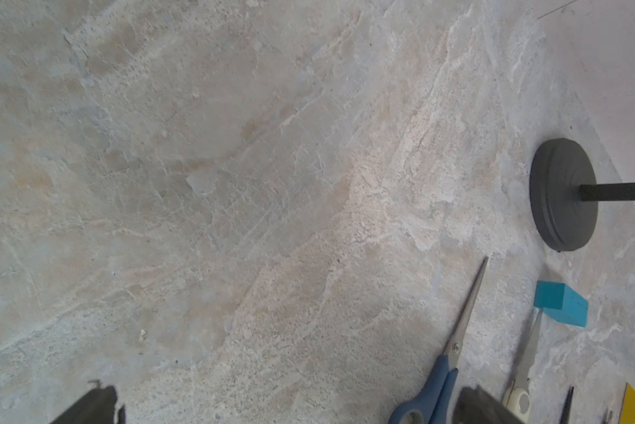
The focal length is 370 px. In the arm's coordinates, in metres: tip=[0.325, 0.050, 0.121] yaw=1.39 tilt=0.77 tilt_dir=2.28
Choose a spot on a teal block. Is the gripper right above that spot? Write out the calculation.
Teal block: at (559, 300)
Going straight down, the gripper lands at: (179, 320)
Error right in the picture ≈ 0.343 m
Error up in the picture ≈ -0.018 m, ignoring height (the point only appears above the landing spot because of the viewpoint)
Picture right, in the arm's axes = (cos(yaw), sin(yaw)) = (cos(1.39), sin(1.39)) = (0.180, 0.984)
Picture up, in the arm's axes = (-sin(yaw), cos(yaw)) = (-0.984, 0.180)
Move = error right × picture right + error up × picture up = 0.343 × (0.180, 0.984) + (-0.018) × (-0.984, 0.180) = (0.079, 0.334) m
New position = tip + move = (0.325, 0.050) + (0.079, 0.334) = (0.404, 0.384) m
Distance to move = √(0.079² + 0.334²) = 0.343 m
Lined up (within 0.02 m)? 0.343 ≥ 0.02, so no
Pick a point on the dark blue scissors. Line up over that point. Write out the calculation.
Dark blue scissors: at (425, 409)
Going straight down, the gripper lands at: (179, 320)
Error right in the picture ≈ 0.174 m
Error up in the picture ≈ -0.077 m
Picture right, in the arm's axes = (cos(yaw), sin(yaw)) = (cos(1.39), sin(1.39)) = (0.180, 0.984)
Picture up, in the arm's axes = (-sin(yaw), cos(yaw)) = (-0.984, 0.180)
Move = error right × picture right + error up × picture up = 0.174 × (0.180, 0.984) + (-0.077) × (-0.984, 0.180) = (0.107, 0.157) m
New position = tip + move = (0.325, 0.050) + (0.107, 0.157) = (0.432, 0.207) m
Distance to move = √(0.107² + 0.157²) = 0.190 m
Lined up to begin with (within 0.02 m)? 0.190 ≥ 0.02, so no
